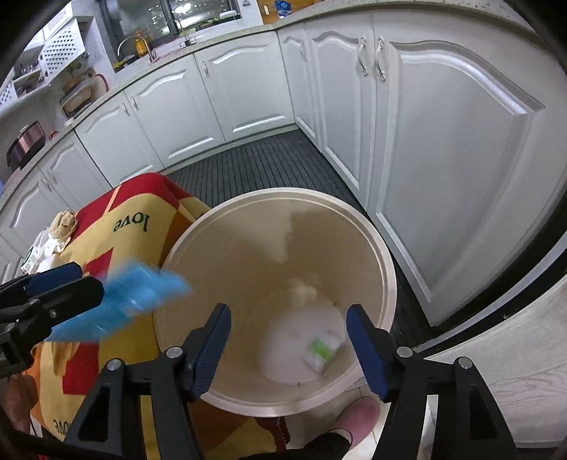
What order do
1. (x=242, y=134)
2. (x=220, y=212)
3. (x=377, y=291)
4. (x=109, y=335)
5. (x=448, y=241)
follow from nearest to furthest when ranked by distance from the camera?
(x=109, y=335)
(x=377, y=291)
(x=220, y=212)
(x=448, y=241)
(x=242, y=134)

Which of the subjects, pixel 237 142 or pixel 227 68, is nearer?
pixel 227 68

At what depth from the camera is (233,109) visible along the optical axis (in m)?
1.16

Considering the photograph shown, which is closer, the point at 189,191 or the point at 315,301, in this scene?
the point at 315,301

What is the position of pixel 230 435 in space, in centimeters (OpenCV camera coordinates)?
(-7.2, 26.8, 19.1)

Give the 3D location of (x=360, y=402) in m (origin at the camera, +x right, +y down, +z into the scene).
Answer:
(0.199, 0.432, 0.410)

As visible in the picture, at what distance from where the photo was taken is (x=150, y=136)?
1116 millimetres

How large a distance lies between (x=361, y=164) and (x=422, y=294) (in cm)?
43.5

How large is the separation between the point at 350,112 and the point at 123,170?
1.43 meters

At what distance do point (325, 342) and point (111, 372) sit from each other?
366 mm

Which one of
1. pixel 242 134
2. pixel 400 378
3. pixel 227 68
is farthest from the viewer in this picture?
pixel 242 134

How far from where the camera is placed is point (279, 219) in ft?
1.02

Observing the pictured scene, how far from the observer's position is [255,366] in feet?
1.11

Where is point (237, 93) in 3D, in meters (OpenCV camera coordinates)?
(-0.263, -0.801, 1.097)

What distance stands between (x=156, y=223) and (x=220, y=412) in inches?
10.44

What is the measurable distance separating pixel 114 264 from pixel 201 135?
1273mm

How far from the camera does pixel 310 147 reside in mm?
1181

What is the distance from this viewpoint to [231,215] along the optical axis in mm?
298

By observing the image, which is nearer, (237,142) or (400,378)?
(400,378)

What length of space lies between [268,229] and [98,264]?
0.24 m

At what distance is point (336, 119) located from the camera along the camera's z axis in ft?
2.36

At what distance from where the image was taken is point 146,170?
1265 mm

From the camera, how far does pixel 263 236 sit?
0.34 meters
